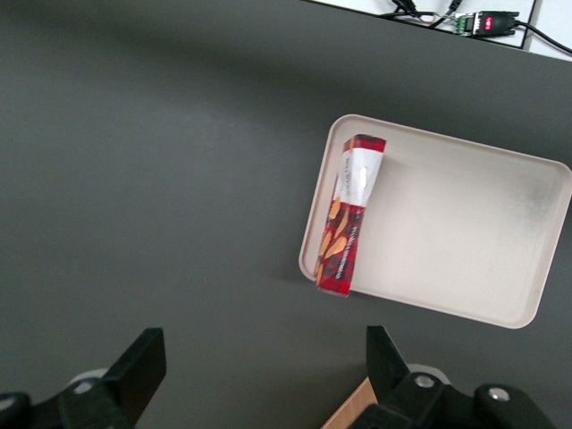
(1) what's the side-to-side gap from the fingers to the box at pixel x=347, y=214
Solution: 9.1 centimeters to the right.
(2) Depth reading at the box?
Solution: 45.7 centimeters.
